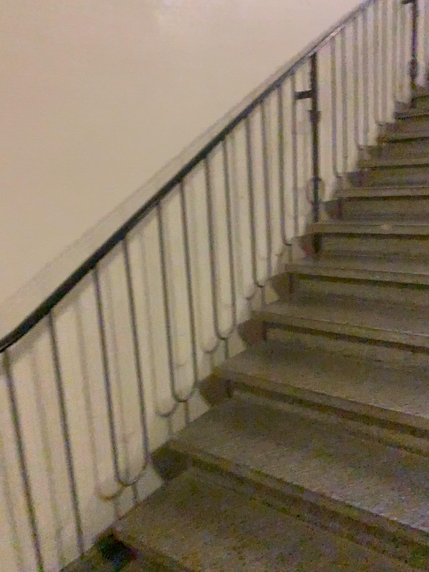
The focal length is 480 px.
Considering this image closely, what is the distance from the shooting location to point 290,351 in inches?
83.2

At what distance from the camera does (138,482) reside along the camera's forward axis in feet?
6.21

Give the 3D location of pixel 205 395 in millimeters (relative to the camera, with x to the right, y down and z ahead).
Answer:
(-36, 522, 2143)

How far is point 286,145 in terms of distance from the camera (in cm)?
259

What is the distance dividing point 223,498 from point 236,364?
58 centimetres

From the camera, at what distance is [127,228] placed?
1.82m

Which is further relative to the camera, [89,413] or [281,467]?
[89,413]

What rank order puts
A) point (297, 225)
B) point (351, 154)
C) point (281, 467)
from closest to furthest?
point (281, 467) < point (297, 225) < point (351, 154)

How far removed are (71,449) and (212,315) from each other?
2.83ft

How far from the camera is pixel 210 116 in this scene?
213cm

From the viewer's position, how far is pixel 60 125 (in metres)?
1.56

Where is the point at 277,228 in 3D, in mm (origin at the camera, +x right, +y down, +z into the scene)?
(349, -285, 2613)

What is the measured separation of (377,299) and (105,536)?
1.49 metres

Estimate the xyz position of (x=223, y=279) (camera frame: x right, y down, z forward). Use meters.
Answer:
(0.05, 0.00, 2.30)

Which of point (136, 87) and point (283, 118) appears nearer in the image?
point (136, 87)

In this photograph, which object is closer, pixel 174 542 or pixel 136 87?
pixel 174 542

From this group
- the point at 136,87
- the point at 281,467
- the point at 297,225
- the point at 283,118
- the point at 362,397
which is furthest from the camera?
the point at 297,225

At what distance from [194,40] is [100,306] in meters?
1.18

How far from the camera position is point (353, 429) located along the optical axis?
172 centimetres

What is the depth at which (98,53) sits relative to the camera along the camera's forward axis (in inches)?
64.8

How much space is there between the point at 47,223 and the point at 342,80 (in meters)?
2.25

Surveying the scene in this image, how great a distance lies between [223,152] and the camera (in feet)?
7.32

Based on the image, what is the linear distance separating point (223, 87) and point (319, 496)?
172 cm
